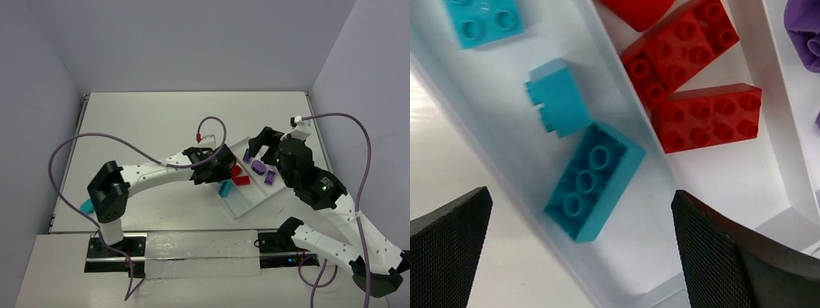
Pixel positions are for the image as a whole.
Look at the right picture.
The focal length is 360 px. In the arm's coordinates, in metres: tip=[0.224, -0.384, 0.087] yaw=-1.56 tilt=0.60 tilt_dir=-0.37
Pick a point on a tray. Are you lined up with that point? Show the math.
Tray: at (622, 270)
Where the gripper would land if lowered straight down: (557, 147)
Gap right in the picture ≈ 0.045 m
Gap up in the picture ≈ -0.096 m
Picture right, in the arm's axes = (cos(yaw), sin(yaw)) = (cos(-1.56), sin(-1.56)) = (0.011, -1.000)
Picture up, in the arm's axes = (-sin(yaw), cos(yaw)) = (1.000, 0.011)
Move = gap right * picture right + gap up * picture up = 0.045 * (0.011, -1.000) + (-0.096) * (1.000, 0.011) = (-0.096, -0.046) m
Goal = tip + move = (0.224, -0.384) + (-0.096, -0.046) = (0.128, -0.430) m
Distance to move = sqrt((-0.096)^2 + (-0.046)^2) = 0.106 m
Lined up (within 0.02 m)? 0.106 >= 0.02, so no
